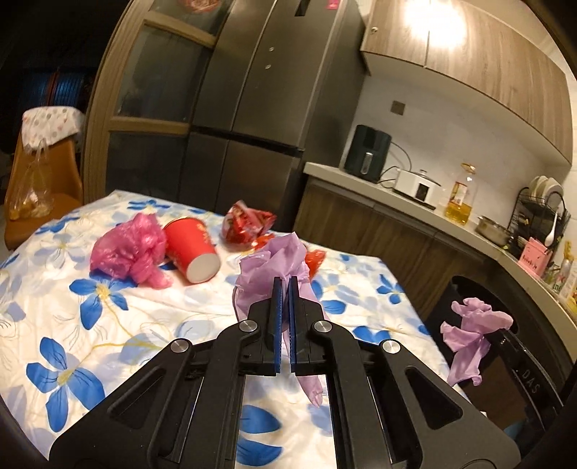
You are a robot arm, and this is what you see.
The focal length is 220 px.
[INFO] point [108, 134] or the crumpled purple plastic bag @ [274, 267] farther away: Point [108, 134]
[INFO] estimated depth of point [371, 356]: 7 cm
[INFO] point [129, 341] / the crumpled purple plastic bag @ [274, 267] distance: 17 cm
